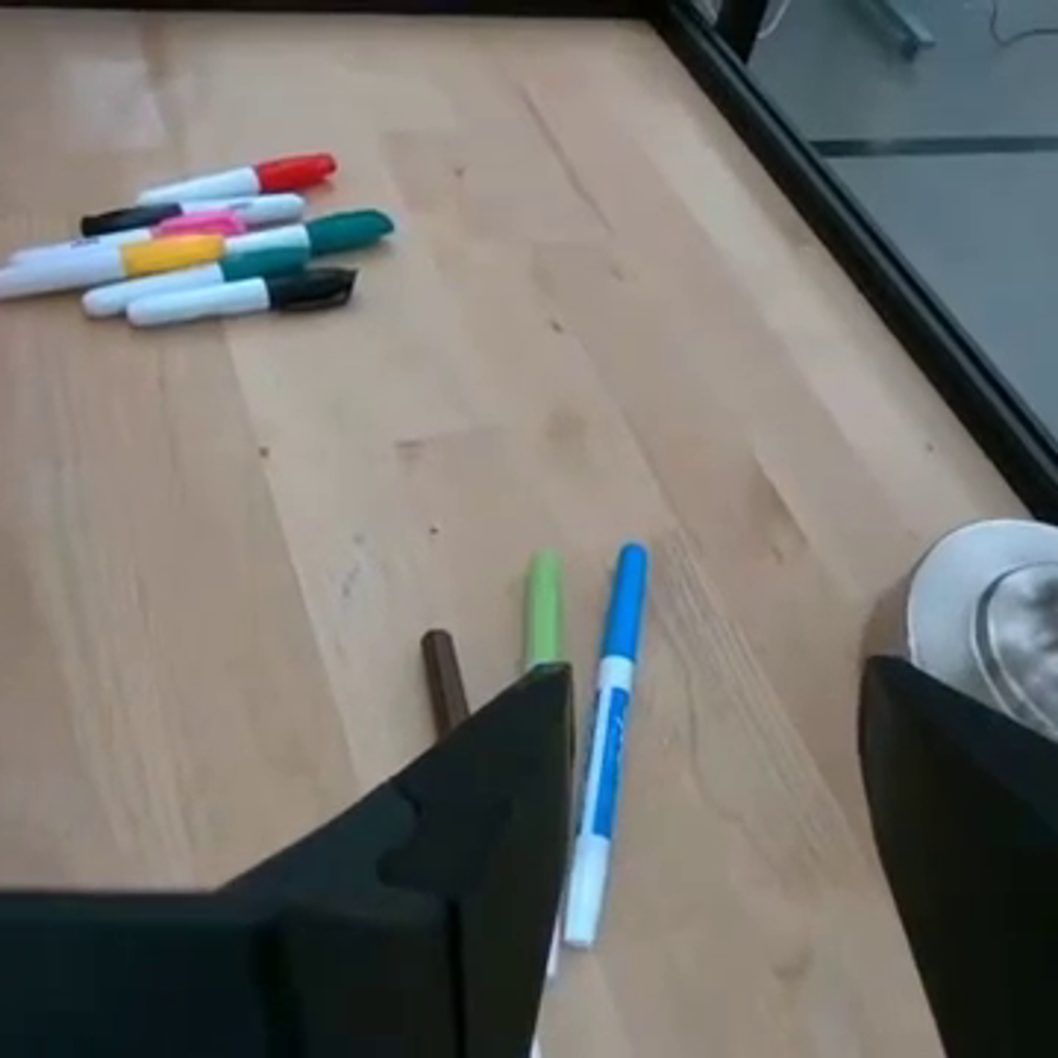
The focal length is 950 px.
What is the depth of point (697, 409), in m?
0.402
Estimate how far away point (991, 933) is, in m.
0.075
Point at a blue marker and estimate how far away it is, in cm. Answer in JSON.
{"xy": [612, 706], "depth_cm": 29.8}
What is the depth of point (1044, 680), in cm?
30.0
